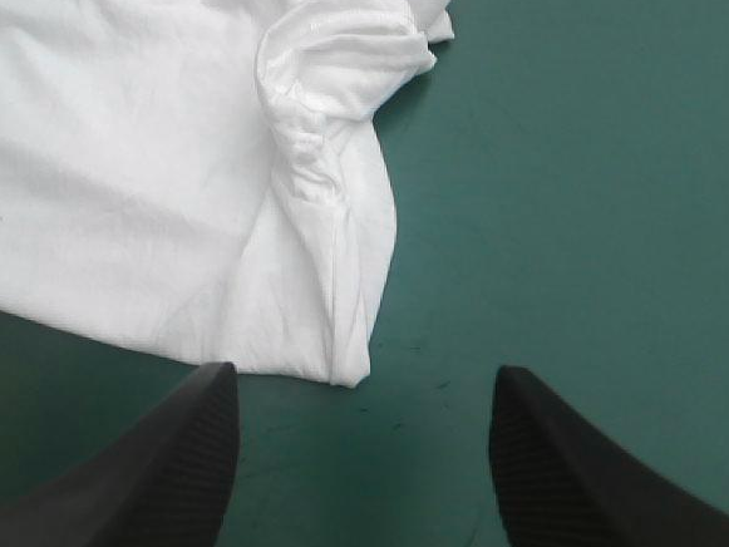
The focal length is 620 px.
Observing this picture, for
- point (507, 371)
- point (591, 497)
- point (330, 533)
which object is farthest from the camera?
point (330, 533)

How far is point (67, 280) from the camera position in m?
0.34

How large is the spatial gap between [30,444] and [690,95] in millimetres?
411

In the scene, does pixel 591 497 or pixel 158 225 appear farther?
pixel 158 225

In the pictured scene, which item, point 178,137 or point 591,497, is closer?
point 591,497

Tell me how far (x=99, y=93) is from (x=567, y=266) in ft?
0.93

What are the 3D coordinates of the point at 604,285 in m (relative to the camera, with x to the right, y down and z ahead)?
(0.131, 0.006, 0.343)

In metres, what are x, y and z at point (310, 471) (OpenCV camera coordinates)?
(-0.027, 0.100, 0.321)

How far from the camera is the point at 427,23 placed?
0.35 metres

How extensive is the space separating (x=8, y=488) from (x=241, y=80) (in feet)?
0.81

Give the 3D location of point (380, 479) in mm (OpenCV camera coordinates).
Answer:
(8, 105, 321)

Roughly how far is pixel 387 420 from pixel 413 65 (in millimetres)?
192

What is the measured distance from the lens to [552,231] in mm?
348

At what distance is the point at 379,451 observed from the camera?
324 mm

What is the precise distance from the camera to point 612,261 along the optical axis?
34.5cm

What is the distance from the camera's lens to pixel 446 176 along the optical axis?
353 millimetres

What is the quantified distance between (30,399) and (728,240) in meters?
0.38

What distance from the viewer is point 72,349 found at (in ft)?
1.08

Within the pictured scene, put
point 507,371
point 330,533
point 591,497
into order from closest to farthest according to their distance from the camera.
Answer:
point 591,497 < point 507,371 < point 330,533

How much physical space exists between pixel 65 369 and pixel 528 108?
294 millimetres

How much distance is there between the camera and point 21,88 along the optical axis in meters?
0.35

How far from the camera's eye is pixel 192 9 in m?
0.37

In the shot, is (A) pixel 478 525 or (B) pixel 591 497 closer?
(B) pixel 591 497
